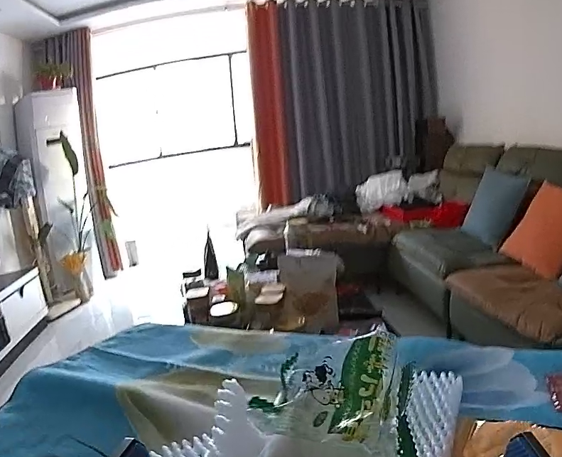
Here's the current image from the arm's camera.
The distance between the lens and the spot at pixel (144, 77) is 3.87 metres.
The distance between the lens and the spot at pixel (366, 192) is 3.16 metres.
The distance between the lens and the spot at pixel (467, 94) is 3.11 metres.
The distance between the lens and the spot at pixel (301, 256) is 1.25 metres.
The distance between the lens and the spot at pixel (153, 86) is 3.89 metres.
The distance between the lens and the spot at pixel (94, 14) is 3.23 metres.
In camera coordinates, the spot at pixel (160, 202) has a depth of 4.15 metres.
The Euclidean distance from the spot at pixel (94, 14) to the spot at pixel (301, 256) measures 3.27 metres.
